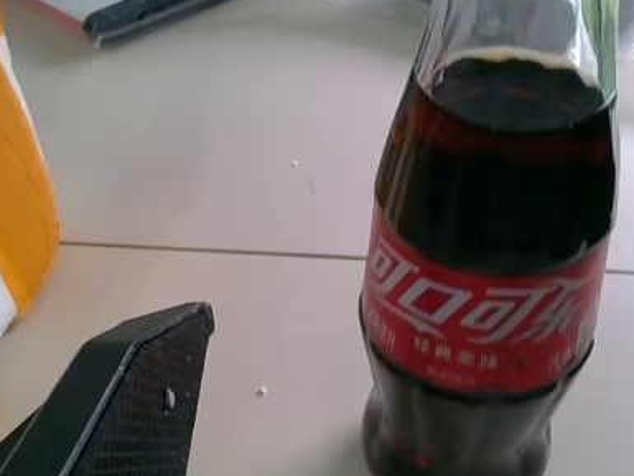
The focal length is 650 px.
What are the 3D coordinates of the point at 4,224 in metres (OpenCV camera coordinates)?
(-0.116, -0.005, 0.244)

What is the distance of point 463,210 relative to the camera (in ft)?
0.390

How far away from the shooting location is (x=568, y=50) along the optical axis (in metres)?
0.112

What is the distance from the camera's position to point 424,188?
0.402 ft

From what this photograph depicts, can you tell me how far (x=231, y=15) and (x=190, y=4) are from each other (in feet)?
0.099

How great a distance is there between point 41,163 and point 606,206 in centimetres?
22.1

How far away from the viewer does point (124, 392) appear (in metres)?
0.069

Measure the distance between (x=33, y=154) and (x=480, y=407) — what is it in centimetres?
20.5

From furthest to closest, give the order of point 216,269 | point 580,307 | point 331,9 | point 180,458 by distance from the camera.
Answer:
point 331,9
point 216,269
point 580,307
point 180,458

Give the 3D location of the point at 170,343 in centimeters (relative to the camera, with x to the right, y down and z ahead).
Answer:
(-1.9, 1.4, 8.3)

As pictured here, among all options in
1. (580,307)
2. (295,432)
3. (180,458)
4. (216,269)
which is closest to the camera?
(180,458)

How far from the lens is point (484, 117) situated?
115mm

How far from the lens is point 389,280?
0.135m

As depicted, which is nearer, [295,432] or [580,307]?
[580,307]

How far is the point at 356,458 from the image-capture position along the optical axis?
8.10 inches

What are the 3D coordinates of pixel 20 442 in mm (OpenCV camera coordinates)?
(-29, 20, 63)

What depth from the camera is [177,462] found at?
0.271ft

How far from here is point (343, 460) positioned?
0.206 m

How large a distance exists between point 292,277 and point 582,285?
0.494ft

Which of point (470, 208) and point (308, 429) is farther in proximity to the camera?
point (308, 429)

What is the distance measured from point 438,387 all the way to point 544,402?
26mm
